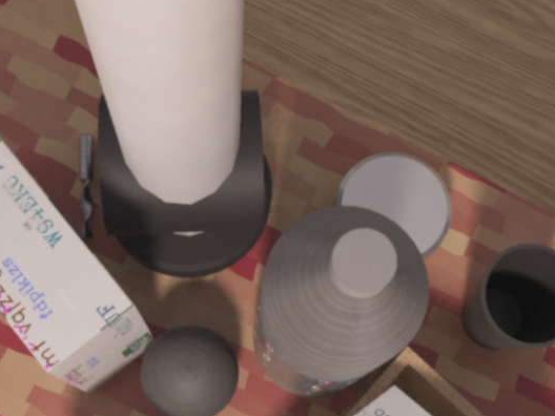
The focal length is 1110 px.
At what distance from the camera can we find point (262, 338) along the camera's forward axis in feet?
2.231

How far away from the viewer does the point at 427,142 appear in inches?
63.72

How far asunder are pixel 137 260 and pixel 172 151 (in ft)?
0.747

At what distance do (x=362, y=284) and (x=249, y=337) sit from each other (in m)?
0.314

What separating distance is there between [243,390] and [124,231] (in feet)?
0.525

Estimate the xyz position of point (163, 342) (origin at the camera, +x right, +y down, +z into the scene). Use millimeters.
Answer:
(-76, 90, 750)

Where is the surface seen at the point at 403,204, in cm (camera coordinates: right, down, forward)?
(9.0, -0.3, 79.9)

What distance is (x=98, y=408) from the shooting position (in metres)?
0.792

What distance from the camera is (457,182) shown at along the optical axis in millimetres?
841

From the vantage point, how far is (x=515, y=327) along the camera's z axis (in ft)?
2.671

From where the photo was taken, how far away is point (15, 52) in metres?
0.848

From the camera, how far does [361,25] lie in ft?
5.428

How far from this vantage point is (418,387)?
773 mm
